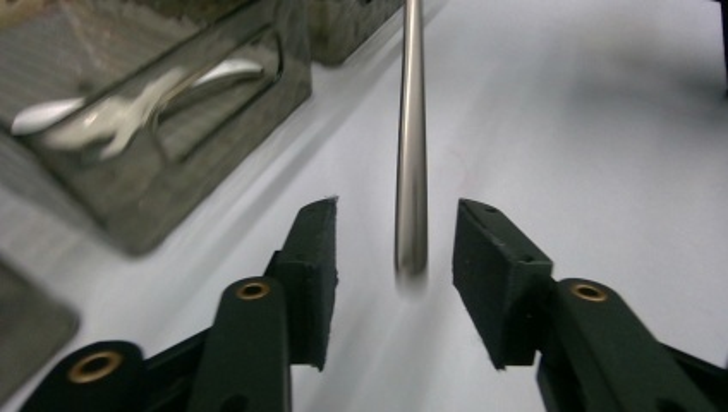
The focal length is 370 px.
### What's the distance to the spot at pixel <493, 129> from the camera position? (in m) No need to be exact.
The spot at pixel <493, 129> sits about 0.23 m away.

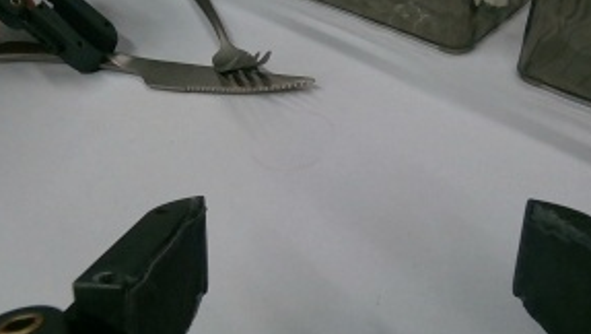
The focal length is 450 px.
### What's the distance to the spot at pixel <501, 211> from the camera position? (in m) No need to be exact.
The spot at pixel <501, 211> sits about 0.16 m away.

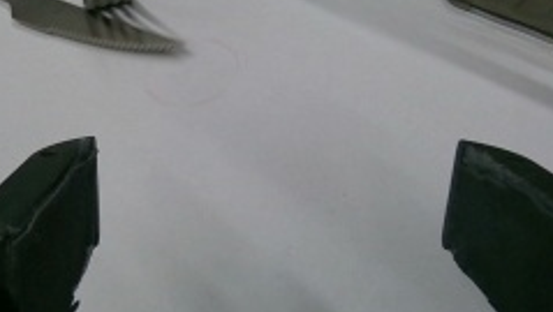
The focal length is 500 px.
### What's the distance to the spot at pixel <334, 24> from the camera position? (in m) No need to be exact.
The spot at pixel <334, 24> sits about 0.21 m away.

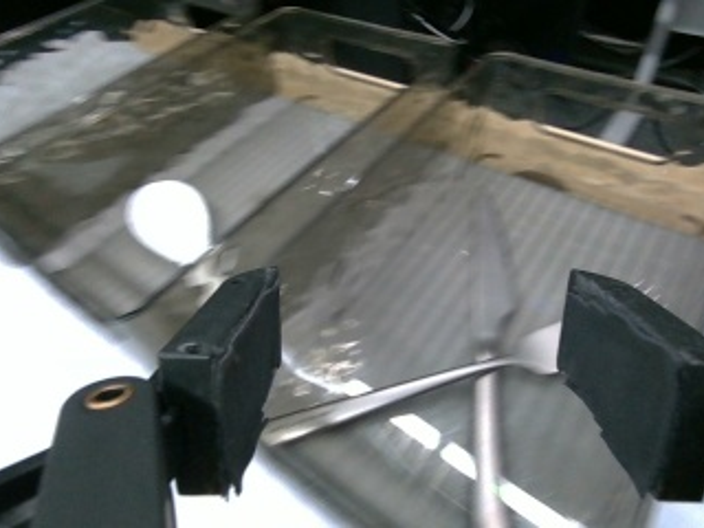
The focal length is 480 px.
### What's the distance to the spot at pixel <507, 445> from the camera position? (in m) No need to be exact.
The spot at pixel <507, 445> sits about 0.21 m away.

